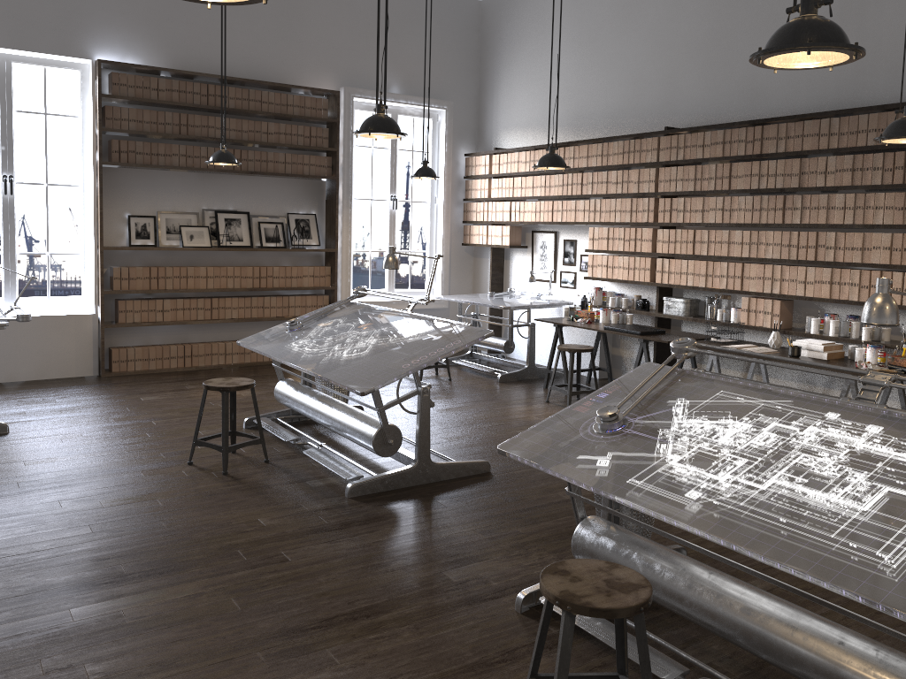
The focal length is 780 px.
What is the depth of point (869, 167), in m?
5.516
